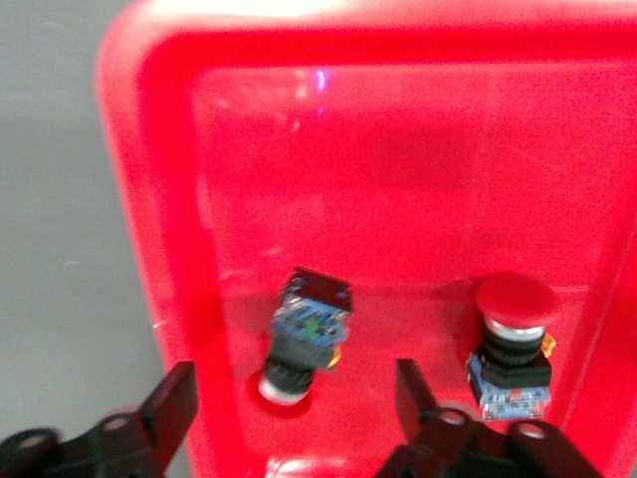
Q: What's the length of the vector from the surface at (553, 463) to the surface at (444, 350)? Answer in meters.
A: 0.149
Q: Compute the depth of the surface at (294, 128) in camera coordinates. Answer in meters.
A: 0.179
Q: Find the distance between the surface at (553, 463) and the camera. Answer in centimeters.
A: 8.8
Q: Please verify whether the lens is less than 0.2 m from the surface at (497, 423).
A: No.
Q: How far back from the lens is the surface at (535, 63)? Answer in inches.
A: 6.4
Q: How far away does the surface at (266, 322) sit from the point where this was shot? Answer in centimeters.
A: 22.8
